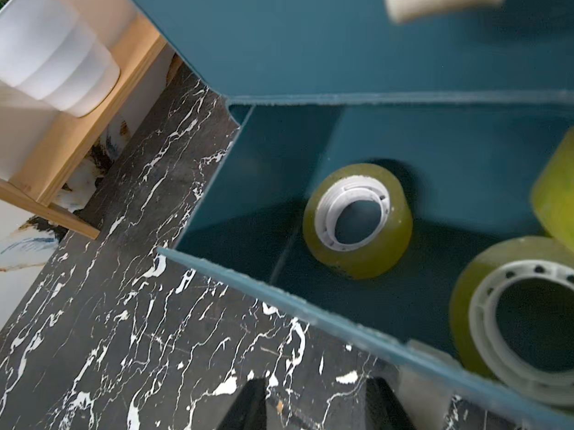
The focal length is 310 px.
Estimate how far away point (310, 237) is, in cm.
16.5
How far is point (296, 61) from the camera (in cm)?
9.2
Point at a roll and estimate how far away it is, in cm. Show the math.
Position in the image: (331, 251)
Endpoints: (333, 268), (387, 170)
Size in pixels = √((387 − 333)² + (268 − 170)²) = 112 px
Physical size ≈ 5.4 cm
Depth = focal length × physical size / size in pixels = 310 × 5.4 / 112 = 14.9 cm
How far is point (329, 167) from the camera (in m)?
0.189
